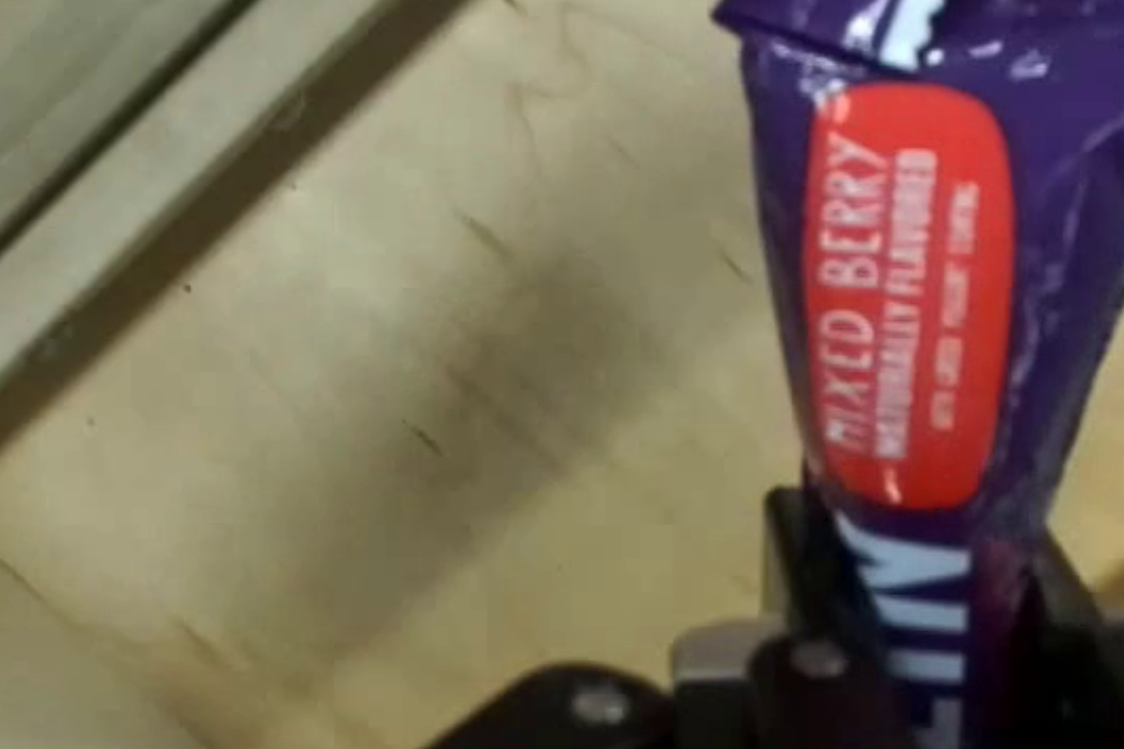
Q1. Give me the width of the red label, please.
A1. Approximately 1.6 cm.

